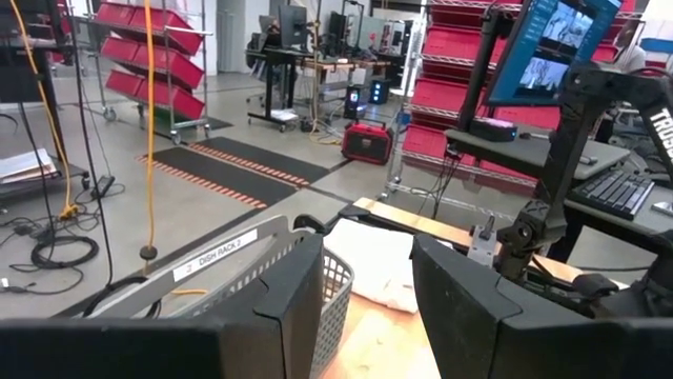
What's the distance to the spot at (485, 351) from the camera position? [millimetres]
The camera is 64 mm from the spot at (485, 351).

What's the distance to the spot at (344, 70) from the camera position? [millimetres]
Approximately 4790 mm.

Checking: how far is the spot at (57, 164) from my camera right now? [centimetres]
231.6 cm from the camera.

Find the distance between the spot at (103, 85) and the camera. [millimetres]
Its depth is about 3687 mm.

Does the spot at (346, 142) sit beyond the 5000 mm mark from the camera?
No

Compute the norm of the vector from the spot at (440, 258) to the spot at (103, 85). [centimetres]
Around 459.8 cm.

